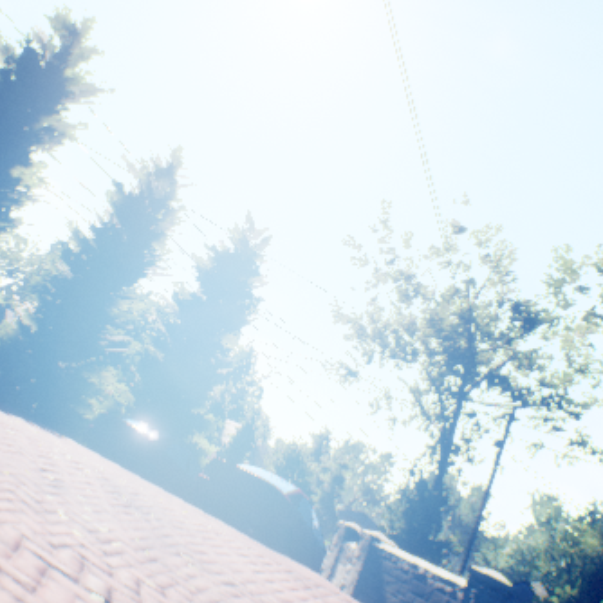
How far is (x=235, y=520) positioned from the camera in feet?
35.1

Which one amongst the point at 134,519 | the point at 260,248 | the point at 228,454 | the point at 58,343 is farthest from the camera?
the point at 228,454

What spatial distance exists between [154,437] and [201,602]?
1021 centimetres

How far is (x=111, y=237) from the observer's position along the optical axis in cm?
1768

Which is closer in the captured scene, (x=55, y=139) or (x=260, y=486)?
(x=260, y=486)

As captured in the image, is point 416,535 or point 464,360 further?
point 464,360

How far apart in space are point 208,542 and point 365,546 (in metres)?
3.15

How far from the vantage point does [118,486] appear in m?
6.47

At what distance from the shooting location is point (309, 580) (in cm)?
732

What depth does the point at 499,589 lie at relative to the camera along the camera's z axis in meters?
6.55

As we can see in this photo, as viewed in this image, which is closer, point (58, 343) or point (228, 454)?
point (58, 343)

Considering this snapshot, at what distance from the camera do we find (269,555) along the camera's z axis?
26.1 ft

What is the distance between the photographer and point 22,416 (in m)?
9.51

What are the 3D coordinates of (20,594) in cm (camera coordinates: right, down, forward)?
(-124, 128, 246)

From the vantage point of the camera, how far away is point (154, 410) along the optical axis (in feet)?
68.5

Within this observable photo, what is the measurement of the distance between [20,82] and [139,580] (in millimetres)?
13689

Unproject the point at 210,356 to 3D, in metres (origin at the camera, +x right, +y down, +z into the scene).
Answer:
(-3.83, 2.16, 22.94)

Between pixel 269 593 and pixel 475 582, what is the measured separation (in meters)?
2.46

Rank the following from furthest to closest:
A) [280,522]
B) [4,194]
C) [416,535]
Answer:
[416,535] → [4,194] → [280,522]

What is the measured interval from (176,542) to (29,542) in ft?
7.73

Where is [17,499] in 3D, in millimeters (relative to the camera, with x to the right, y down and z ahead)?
(-1991, 1361, 3856)

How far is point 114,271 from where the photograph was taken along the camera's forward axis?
716 inches

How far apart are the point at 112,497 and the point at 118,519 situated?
81 cm
